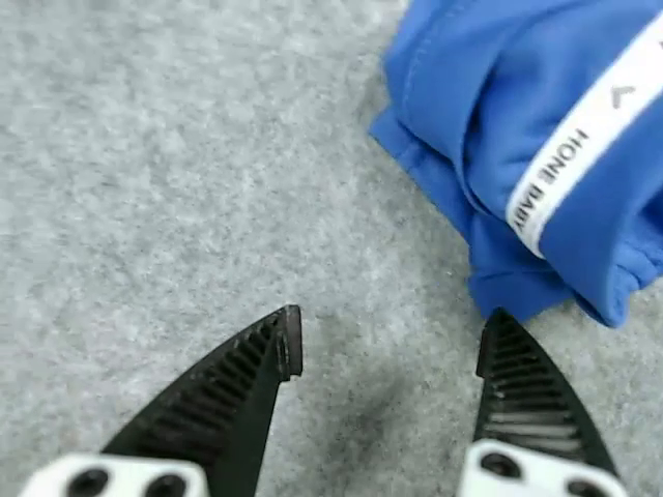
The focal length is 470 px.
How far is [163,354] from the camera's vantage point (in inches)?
5.63

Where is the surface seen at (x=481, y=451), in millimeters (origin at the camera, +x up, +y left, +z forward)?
(-34, -26, 76)

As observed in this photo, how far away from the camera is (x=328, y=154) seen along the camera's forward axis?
14.5 centimetres

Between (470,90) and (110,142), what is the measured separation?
9.9 centimetres

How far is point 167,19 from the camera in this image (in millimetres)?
137

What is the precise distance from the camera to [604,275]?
0.355ft

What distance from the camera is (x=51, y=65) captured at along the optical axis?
0.133 m

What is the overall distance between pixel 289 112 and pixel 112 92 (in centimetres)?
5.1

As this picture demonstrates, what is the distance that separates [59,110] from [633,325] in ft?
0.634

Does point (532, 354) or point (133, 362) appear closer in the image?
point (532, 354)

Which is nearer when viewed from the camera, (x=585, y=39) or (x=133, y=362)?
(x=585, y=39)

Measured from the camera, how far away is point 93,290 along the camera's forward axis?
0.139 m

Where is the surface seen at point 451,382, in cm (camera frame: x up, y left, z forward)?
(-4.6, -4.3, 15.5)

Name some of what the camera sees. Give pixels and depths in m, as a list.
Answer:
- blue shirt (540,134): 0.105 m

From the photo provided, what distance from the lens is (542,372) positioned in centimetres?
10.1

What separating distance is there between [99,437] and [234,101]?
10.9 centimetres

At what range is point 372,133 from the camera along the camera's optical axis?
5.71 inches
